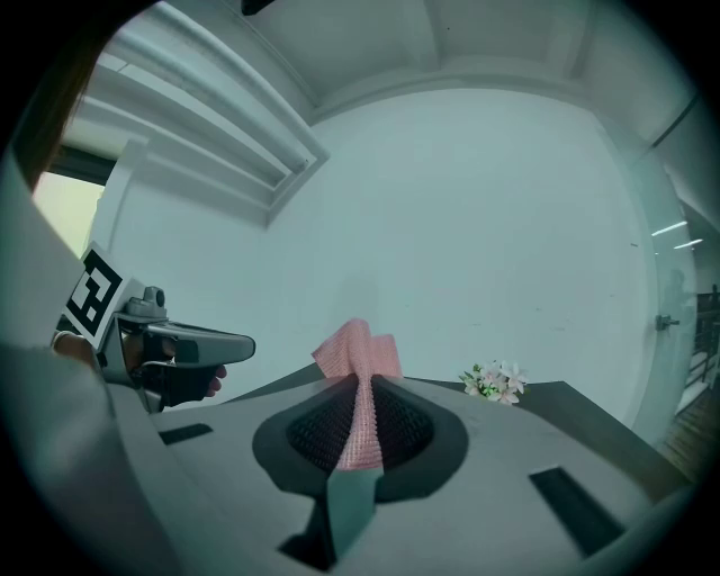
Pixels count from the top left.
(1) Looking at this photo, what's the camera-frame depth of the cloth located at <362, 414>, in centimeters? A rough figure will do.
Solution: Looks like 10 cm.
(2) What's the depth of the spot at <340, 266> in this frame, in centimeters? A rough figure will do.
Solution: 90 cm, roughly.
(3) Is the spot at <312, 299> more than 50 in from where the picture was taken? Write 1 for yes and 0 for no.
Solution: 0
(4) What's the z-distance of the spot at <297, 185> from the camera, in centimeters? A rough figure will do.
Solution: Depth: 111 cm.
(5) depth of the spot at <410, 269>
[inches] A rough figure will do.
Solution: Roughly 30 in from the viewpoint.
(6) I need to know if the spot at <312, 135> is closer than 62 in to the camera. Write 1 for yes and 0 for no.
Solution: 1
